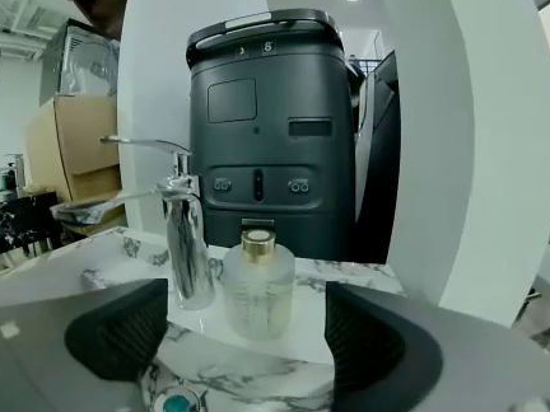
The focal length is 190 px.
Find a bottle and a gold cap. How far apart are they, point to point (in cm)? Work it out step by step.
Bottle: at (260, 268), depth ≈ 15.2 cm
Gold cap: at (256, 240), depth ≈ 15.7 cm
Offset across the image ≈ 2.3 cm
Depth offset = 15.7 - 15.2 = 0.5 cm
Straight-line distance = √(offset across the image² + depth offset²) = √(2.3² + 0.5²) = 2.4 cm
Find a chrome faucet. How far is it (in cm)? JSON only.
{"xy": [177, 188], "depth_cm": 16.9}
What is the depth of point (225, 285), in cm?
16.2
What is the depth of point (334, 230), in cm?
52.3
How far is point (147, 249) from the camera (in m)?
0.281
